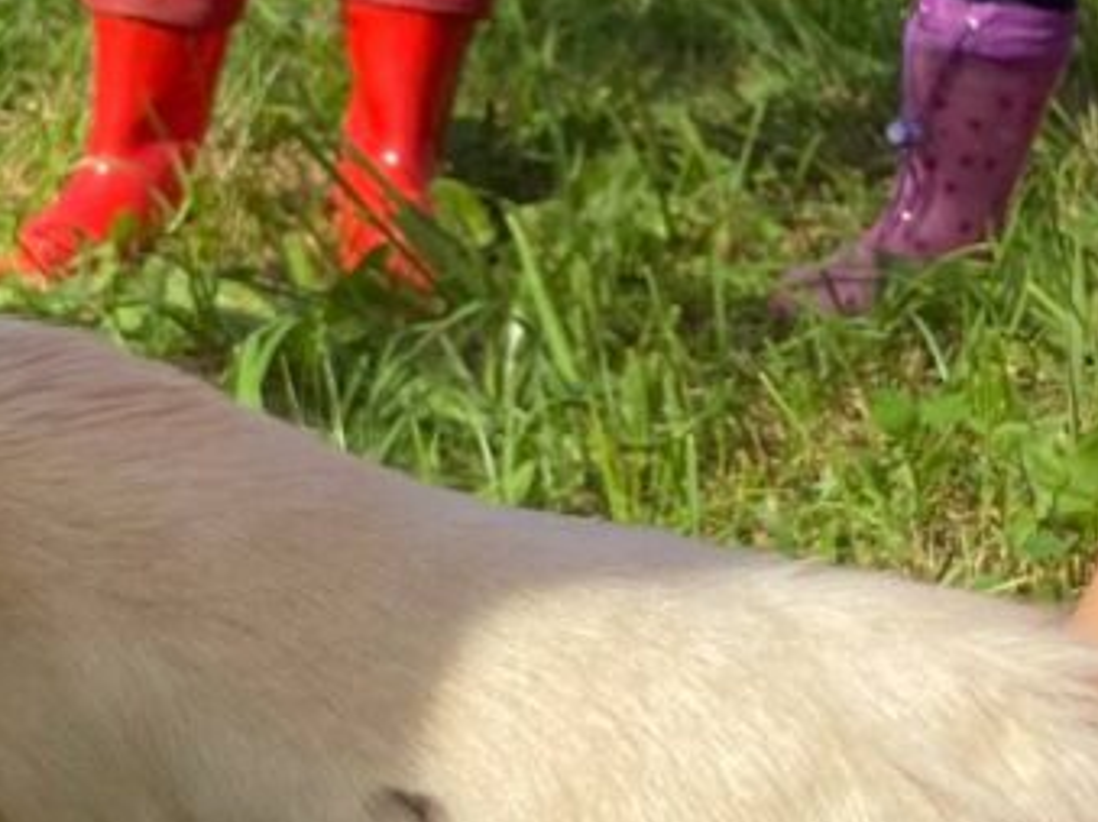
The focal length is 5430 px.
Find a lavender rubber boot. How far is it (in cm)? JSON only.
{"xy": [947, 140], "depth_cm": 313.7}
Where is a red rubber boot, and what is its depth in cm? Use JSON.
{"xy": [137, 105], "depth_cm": 311.1}
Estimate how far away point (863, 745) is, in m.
1.88
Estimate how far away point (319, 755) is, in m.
1.88
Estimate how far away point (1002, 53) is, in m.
3.14
